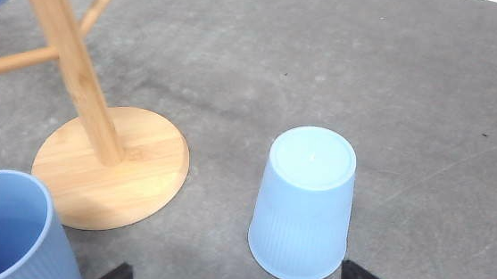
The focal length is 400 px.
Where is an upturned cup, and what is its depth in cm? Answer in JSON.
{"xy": [302, 205], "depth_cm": 26.3}
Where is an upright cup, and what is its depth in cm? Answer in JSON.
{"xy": [0, 245], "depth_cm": 29.9}
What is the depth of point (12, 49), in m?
0.531
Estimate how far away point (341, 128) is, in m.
0.436
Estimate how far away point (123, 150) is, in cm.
39.6
